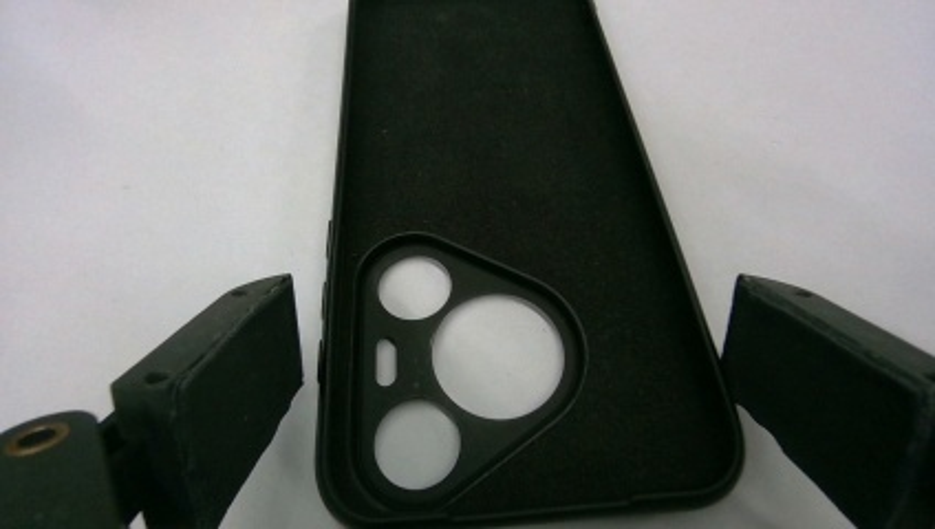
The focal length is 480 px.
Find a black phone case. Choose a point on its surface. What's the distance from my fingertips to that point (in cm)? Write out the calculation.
Where the fingertips would meet: pixel (504, 292), depth ≈ 11.2 cm
Black phone case: pixel (495, 175), depth ≈ 12.8 cm
Forward = object depth - fingertip depth = 12.8 - 11.2 = 1.6 cm
Right of the fingertips ≈ -0.1 cm
Down from the fingertips ≈ -3.0 cm
Total distance = sqrt(forward^2 + right^2 + down^2) = sqrt(1.6^2 + (-0.1)^2 + (-3.0)^2) = 3.4 cm
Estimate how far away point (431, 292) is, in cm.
11.3
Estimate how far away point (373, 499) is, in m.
0.092
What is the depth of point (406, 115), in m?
0.140
